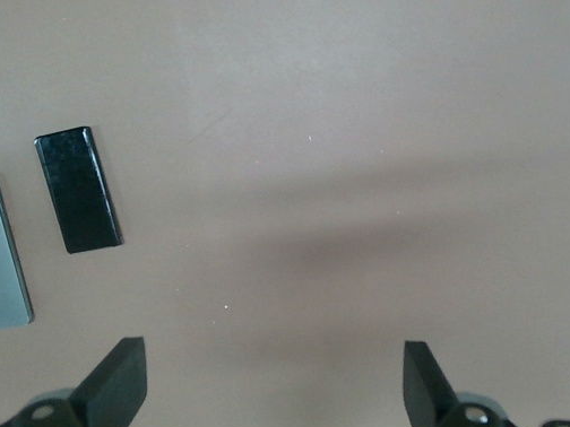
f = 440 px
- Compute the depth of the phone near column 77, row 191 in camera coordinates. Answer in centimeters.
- 55.9 cm
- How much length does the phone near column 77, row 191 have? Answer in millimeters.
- 157 mm
